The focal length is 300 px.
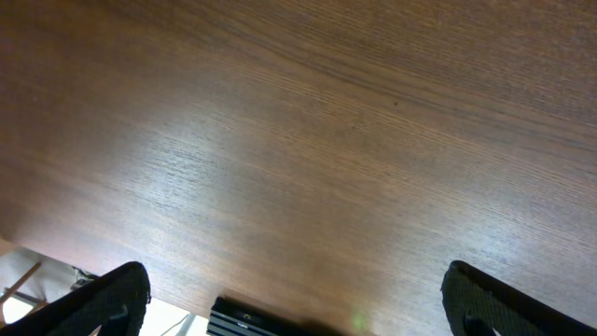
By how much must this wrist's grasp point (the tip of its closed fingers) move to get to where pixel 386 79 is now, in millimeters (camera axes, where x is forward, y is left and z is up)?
(143, -69, 104)

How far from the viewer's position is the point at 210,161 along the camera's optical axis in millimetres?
311

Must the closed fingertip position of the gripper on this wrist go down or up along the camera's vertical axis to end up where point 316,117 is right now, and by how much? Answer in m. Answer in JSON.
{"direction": "up", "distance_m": 0.079}

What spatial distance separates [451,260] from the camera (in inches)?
11.87

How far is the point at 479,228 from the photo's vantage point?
278mm

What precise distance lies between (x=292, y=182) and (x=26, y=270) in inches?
115.36

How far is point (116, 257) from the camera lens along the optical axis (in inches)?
16.64

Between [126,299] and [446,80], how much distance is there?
239 mm

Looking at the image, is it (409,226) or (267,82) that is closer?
(267,82)

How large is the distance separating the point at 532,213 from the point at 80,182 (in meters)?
0.48

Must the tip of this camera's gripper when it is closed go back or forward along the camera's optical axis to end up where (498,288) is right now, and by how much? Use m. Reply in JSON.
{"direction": "back", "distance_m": 0.023}

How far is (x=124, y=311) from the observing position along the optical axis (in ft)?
0.27

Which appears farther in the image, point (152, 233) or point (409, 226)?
point (152, 233)

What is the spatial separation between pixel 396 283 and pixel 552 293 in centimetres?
14.6

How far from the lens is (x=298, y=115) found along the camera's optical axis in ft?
0.88

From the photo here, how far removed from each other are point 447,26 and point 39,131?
0.43 metres

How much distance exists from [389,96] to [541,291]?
0.25 metres

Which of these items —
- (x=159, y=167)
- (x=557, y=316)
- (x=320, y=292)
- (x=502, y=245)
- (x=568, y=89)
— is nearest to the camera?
(x=557, y=316)

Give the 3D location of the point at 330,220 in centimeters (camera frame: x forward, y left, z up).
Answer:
(31.2, -3.2, -5.3)

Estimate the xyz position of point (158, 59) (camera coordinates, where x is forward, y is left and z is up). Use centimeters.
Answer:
(27.4, 12.9, 10.0)

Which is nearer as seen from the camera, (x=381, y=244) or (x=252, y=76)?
(x=252, y=76)

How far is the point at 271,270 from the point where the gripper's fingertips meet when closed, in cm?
28.4

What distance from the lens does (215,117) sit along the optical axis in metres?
0.29

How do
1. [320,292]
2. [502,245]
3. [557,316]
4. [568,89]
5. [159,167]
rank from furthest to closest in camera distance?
[320,292]
[159,167]
[502,245]
[568,89]
[557,316]

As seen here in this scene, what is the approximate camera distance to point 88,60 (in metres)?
0.29

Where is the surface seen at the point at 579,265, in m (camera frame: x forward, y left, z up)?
(0.273, -0.255, -0.088)

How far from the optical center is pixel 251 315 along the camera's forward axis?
1.320 ft
